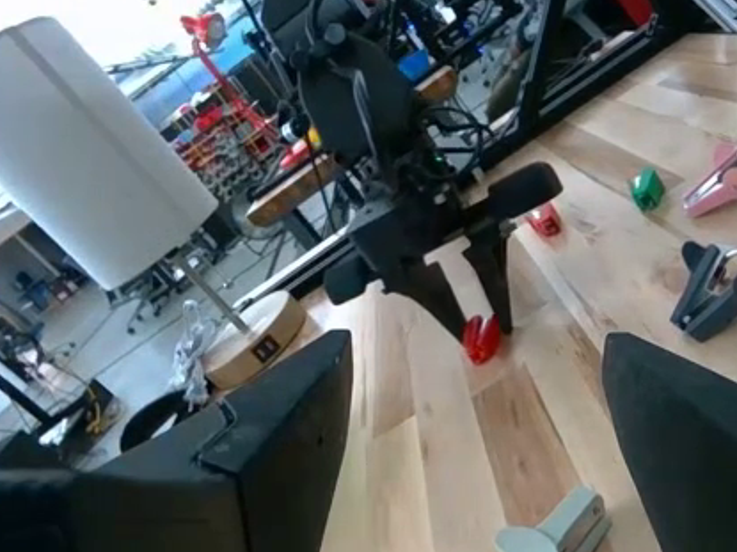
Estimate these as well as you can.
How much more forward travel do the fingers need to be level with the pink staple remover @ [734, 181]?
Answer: 28.0 cm.
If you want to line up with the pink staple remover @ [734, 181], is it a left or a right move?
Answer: Right.
